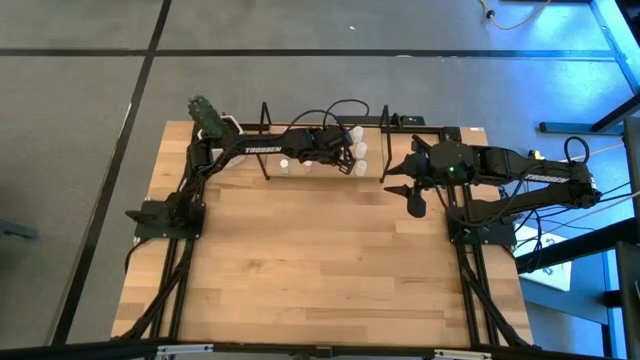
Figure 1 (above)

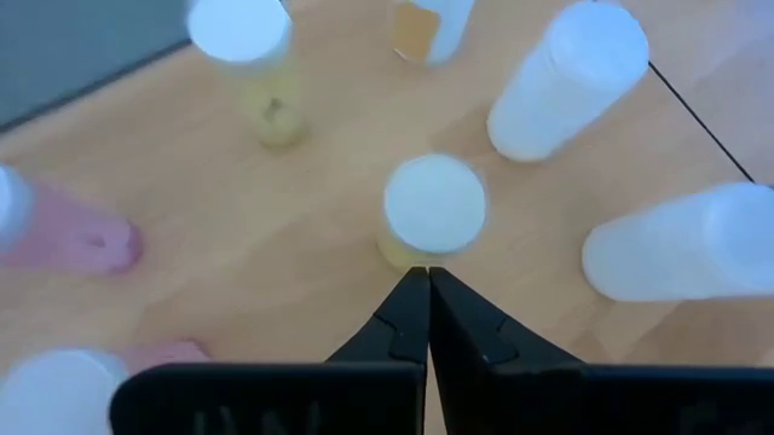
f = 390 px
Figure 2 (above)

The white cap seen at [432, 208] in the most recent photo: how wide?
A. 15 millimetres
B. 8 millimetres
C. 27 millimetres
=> C
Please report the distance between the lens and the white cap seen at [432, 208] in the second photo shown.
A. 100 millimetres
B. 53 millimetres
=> A
